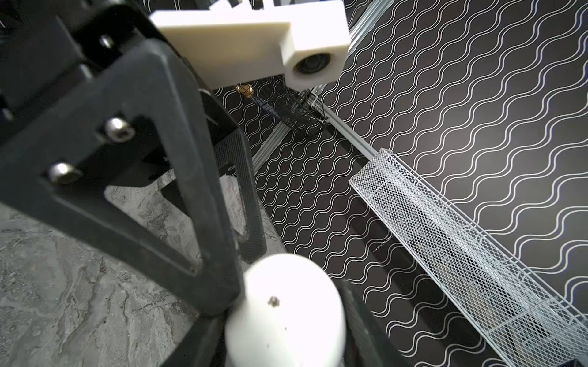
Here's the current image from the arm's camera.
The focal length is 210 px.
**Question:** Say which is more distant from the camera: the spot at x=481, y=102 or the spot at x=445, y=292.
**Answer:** Out of the spot at x=481, y=102 and the spot at x=445, y=292, the one further from the camera is the spot at x=481, y=102.

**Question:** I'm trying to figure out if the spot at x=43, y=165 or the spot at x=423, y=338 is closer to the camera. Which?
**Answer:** Comparing the spot at x=43, y=165 and the spot at x=423, y=338, the smaller distance from the camera belongs to the spot at x=43, y=165.

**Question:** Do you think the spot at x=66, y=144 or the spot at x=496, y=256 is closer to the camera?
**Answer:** In this photo, of the spot at x=66, y=144 and the spot at x=496, y=256, the one closer to the camera is the spot at x=66, y=144.

